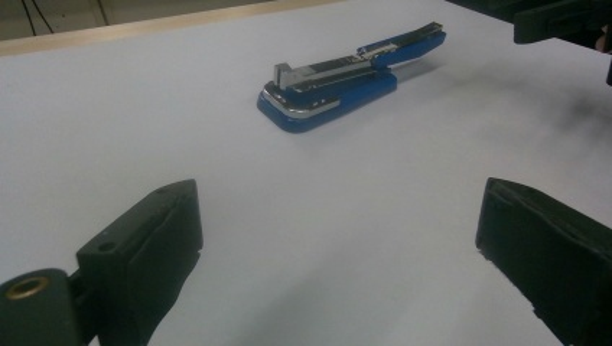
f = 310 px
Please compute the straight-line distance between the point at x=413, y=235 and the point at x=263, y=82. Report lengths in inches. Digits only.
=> 7.5
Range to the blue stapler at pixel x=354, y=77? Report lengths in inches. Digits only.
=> 10.6
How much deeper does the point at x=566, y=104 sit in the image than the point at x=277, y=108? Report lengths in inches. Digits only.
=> 2.8
